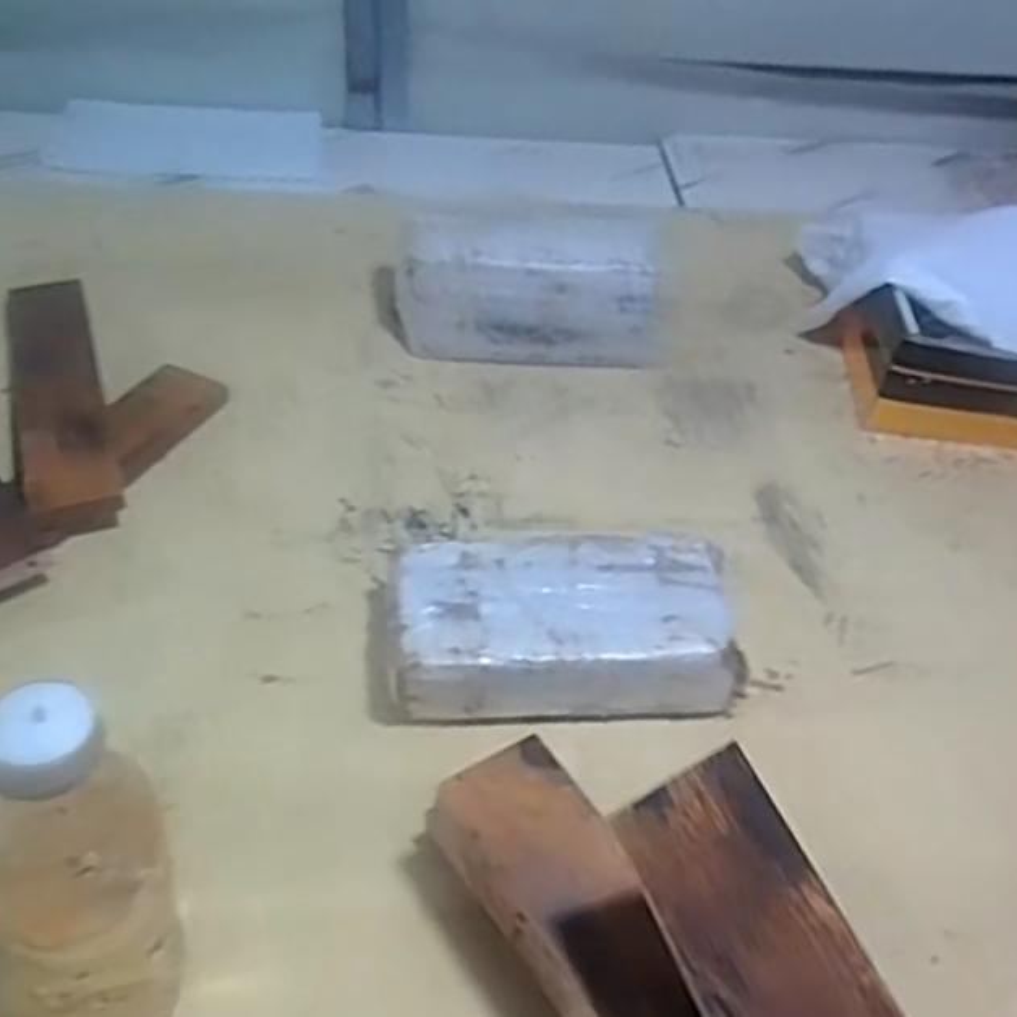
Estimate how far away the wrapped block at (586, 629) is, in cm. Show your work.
Opposite edges: (386, 635), (732, 626)
True span ≈ 21.5 cm
Span in the image = √((732 - 386)² + (635 - 626)²) = 346 px
Focal length ≈ 1050 px
Depth = focal length × true span / span in the image = 1050 × 21.5 / 346 = 65.2 cm
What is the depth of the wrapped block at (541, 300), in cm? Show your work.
Opposite edges: (393, 295), (657, 295)
True span ≈ 22.5 cm
Span in the image = 657 - 393 = 264 px
Depth = focal length × true span / span in the image = 1050 × 22.5 / 264 = 89.5 cm
